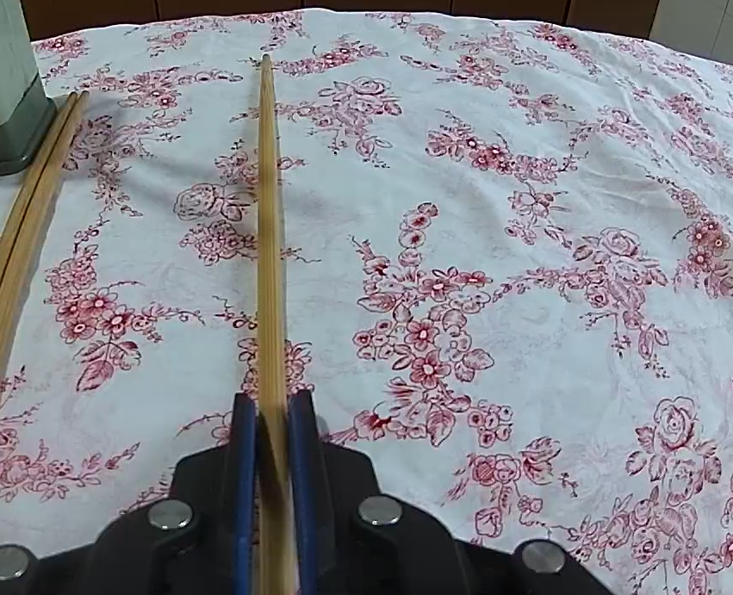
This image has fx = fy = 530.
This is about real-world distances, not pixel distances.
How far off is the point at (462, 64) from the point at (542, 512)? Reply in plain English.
approx 9.4 inches
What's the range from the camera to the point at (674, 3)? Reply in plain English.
Roughly 50.8 inches.
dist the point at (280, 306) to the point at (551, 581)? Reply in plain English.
It's about 4.3 inches.
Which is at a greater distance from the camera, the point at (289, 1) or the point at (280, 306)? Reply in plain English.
The point at (289, 1) is more distant.
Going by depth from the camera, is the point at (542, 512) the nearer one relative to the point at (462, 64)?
Yes.
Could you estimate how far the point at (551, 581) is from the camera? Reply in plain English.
Somewhere near 2.6 inches.
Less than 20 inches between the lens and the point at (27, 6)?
No.
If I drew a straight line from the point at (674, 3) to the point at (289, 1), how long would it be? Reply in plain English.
Approximately 48.0 inches.
